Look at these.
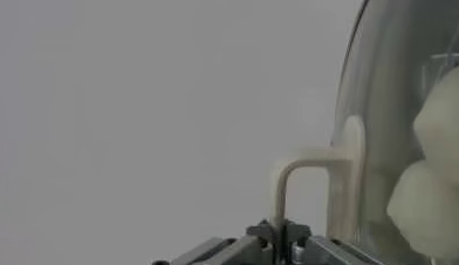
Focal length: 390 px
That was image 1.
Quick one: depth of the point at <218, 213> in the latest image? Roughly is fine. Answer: The point at <218, 213> in the latest image appears at a camera distance of 56 cm.
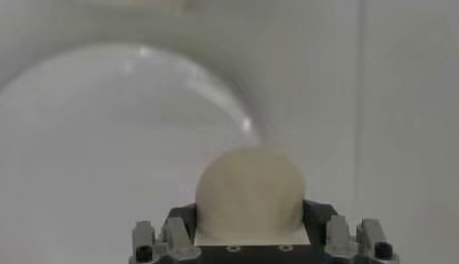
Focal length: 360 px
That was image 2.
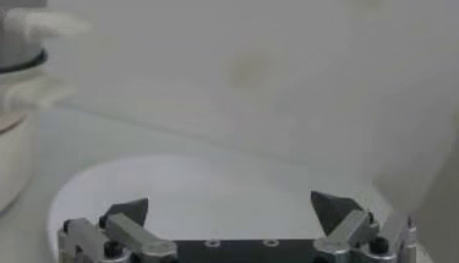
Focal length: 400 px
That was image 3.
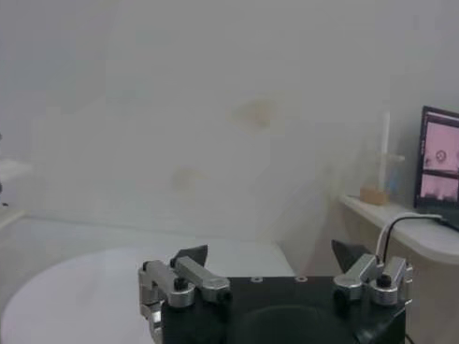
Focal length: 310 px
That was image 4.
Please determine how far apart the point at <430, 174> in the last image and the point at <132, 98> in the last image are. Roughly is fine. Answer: The segment joining the point at <430, 174> in the last image and the point at <132, 98> in the last image has a length of 73 cm.
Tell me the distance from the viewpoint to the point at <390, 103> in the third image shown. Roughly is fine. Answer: The point at <390, 103> in the third image shown appears at a camera distance of 71 cm.
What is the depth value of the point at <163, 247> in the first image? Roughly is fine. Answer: The range from the camera to the point at <163, 247> in the first image is 57 cm.
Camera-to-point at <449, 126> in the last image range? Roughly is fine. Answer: The distance from the camera to the point at <449, 126> in the last image is 73 cm.
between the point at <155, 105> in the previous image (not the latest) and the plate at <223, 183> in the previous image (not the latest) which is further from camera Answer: Of the two, the point at <155, 105> in the previous image (not the latest) and the plate at <223, 183> in the previous image (not the latest), the farther is the point at <155, 105> in the previous image (not the latest).
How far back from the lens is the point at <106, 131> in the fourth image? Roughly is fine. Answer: Relative to the camera, the point at <106, 131> in the fourth image sits at a depth of 73 cm.
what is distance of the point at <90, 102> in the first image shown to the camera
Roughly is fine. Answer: The estimated depth of the point at <90, 102> in the first image shown from the camera is 54 cm.
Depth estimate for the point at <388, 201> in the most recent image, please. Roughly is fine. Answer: Along the camera's viewing axis, the point at <388, 201> in the most recent image is 73 cm out.
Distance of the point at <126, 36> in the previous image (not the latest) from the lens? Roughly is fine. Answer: The photo places the point at <126, 36> in the previous image (not the latest) at a depth of 68 cm.
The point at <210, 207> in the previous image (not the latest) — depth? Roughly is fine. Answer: Looking through the camera, the point at <210, 207> in the previous image (not the latest) is about 50 cm away.
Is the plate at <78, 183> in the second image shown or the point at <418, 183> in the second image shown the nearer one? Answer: Checking the plate at <78, 183> in the second image shown against the point at <418, 183> in the second image shown, the one with less depth is the plate at <78, 183> in the second image shown.
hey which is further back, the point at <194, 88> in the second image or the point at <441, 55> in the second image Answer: Between the point at <194, 88> in the second image and the point at <441, 55> in the second image, the object deeper in the scene is the point at <441, 55> in the second image.
